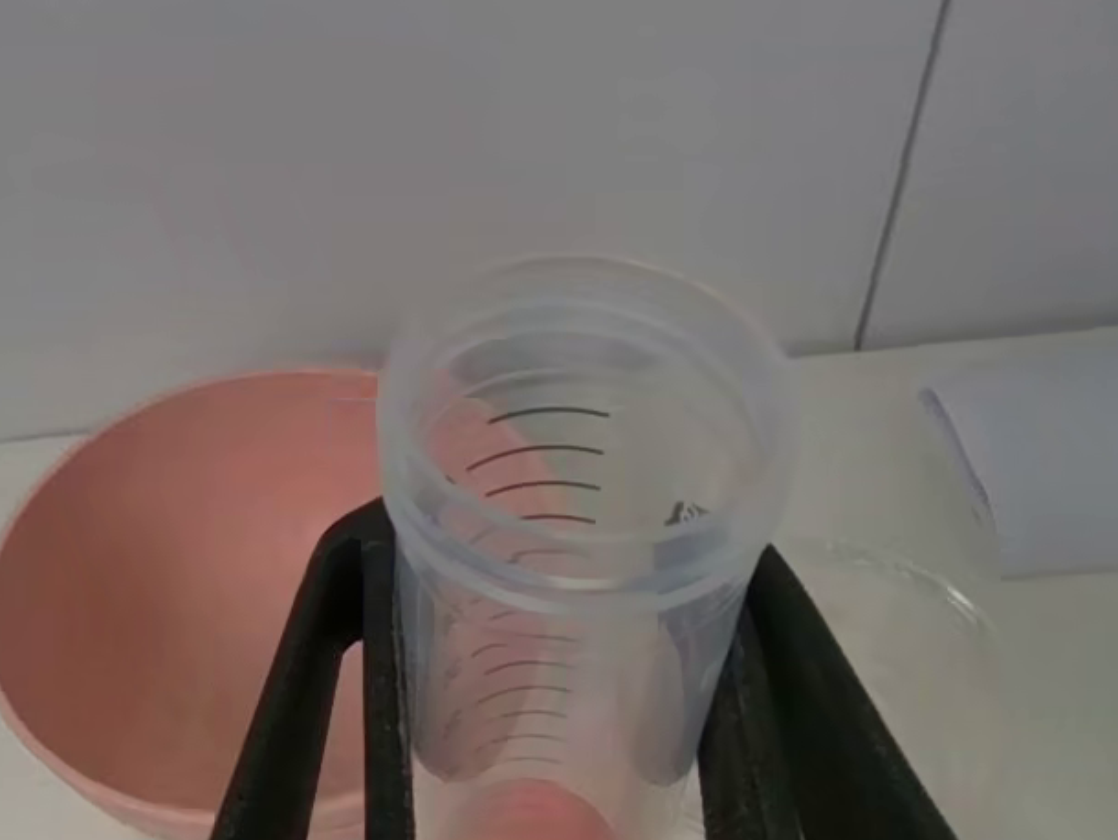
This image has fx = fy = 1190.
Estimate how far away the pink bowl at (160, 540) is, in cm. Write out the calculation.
Actual size ≈ 13.0 cm
Opposite edges: (59, 775), (261, 373)
Apparent size = √((261 − 59)² + (775 − 373)²) = 450 px
Depth = focal length × actual size / apparent size = 1190 × 13.0 / 450 = 34.4 cm
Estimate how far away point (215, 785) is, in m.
0.338
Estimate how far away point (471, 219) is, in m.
0.391
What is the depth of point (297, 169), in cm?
37.1
